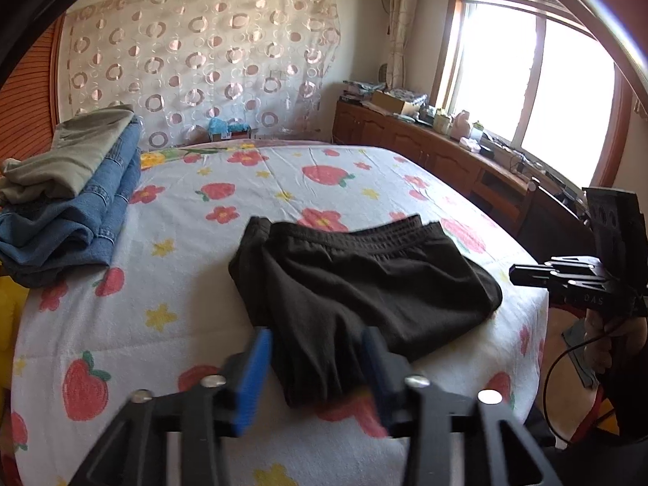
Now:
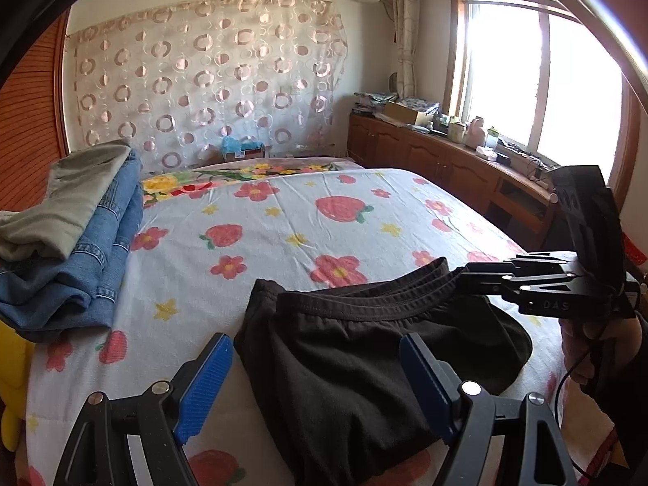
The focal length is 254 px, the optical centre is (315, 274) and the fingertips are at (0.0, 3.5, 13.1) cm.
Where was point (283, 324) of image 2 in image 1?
[274, 246]
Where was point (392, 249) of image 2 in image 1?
[371, 208]
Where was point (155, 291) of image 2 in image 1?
[153, 234]
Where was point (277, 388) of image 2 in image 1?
[268, 300]
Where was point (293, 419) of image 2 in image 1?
[284, 320]
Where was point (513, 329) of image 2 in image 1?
[483, 276]
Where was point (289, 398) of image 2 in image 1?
[280, 301]
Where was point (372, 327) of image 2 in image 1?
[352, 254]
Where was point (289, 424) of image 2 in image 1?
[280, 326]
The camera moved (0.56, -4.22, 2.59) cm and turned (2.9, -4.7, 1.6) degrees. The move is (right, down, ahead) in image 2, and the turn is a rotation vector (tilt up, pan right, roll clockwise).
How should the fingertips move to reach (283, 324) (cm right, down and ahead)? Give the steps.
In image 1: (274, 246)
Lens distortion: small
Without the rotation = (274, 246) rotated by (-2.9, 4.7, -1.6) degrees = (295, 260)
Shift in y = 260 - 324 = -64 px
Pixels from centre = 260 - 274 = -14 px
Depth = (focal length × move down - pixels from centre × move ahead) / shift = (254 × (-4.22) - (-14) × 2.59) / (-64) = (-1071.88 - (-36.26)) / (-64) = -1035.62 / (-64) = 16.2 cm
Right of the camera = (x - centre x) × depth / focal length = (283 - 315) × 16.2 / 254 = -2.0 cm
Down from the camera = (y - centre y) × depth / focal length = (324 - 274) × 16.2 / 254 = 3.2 cm
From the fingertips = (right, down, depth) - fingertips = (-2.0, 3.2, 16.2) - (0.0, 3.5, 13.1) = (-2.0, -0.3, 3.1) cm
Is that point where the fingertips would close? no
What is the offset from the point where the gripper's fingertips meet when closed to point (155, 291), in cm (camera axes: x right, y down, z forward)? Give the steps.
In image 1: (153, 234)
Lens distortion: too large to triangulate
Depth by eye ≈ 21.2 cm
Right of the camera ≈ -15.5 cm
Down from the camera ≈ 1.7 cm
From the fingertips = (right, down, depth) - fingertips = (-15.5, 1.7, 21.2) - (0.0, 3.5, 13.1) = (-15.5, -1.8, 8.1) cm
Is that point where the fingertips would close? no
